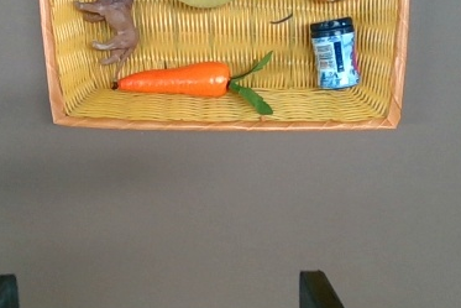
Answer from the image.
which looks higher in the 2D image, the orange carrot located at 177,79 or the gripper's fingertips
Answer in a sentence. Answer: The orange carrot located at 177,79 is higher in the 2D image.
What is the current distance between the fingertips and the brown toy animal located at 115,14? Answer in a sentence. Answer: The separation between the fingertips and the brown toy animal located at 115,14 measures 0.415 meters.
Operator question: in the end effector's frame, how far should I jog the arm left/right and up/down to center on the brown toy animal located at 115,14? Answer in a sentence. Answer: The alignment correction needed for the brown toy animal located at 115,14 in the tool frame is 0.071 meters to the left and 0.118 meters up.
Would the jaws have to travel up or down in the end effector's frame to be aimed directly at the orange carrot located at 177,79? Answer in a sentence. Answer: For pointing at the orange carrot located at 177,79, the required vertical shift in gripper coordinates is up.
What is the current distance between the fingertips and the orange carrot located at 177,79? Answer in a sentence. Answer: The separation between the fingertips and the orange carrot located at 177,79 measures 0.402 meters.
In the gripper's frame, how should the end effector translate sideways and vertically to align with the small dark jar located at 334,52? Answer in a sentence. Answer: To line the gripper up with the small dark jar located at 334,52 in its own frame, it should move 0.172 meters to the right and 0.076 meters up.
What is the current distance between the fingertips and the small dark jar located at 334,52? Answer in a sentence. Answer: The separation between the fingertips and the small dark jar located at 334,52 measures 0.420 meters.
